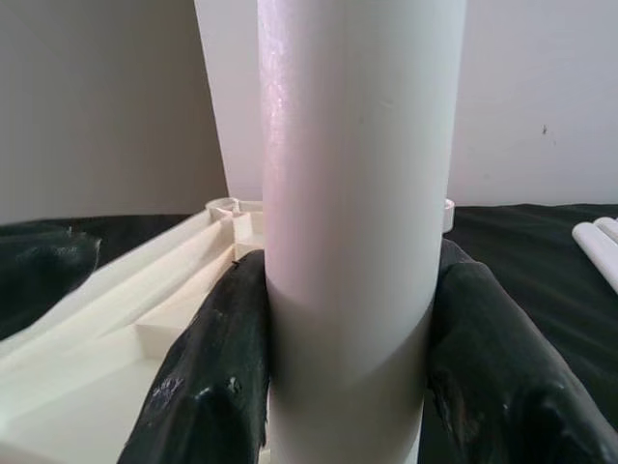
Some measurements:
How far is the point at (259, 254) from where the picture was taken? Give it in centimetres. 8.3 cm
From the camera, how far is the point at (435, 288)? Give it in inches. 2.8 in
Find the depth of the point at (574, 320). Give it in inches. 12.0 in
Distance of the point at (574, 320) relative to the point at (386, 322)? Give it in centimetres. 31.3 cm
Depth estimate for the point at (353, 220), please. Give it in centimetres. 6.3 cm
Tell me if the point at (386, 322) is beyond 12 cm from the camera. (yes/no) no
